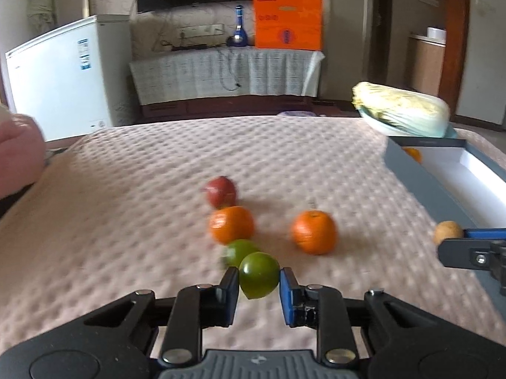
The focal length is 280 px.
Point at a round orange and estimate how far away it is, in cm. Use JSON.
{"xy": [230, 223], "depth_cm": 22.4}
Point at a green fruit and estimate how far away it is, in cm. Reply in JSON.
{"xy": [259, 268], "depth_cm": 14.9}
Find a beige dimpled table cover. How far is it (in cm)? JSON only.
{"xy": [113, 220], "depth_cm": 27.1}
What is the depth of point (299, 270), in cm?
22.1
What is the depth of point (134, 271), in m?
0.22
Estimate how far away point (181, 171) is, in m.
0.35
